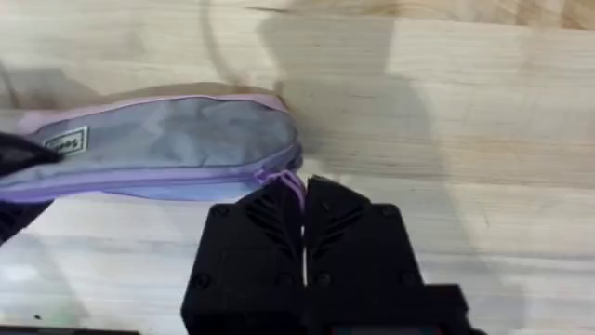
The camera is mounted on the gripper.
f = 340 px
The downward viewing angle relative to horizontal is 61°.
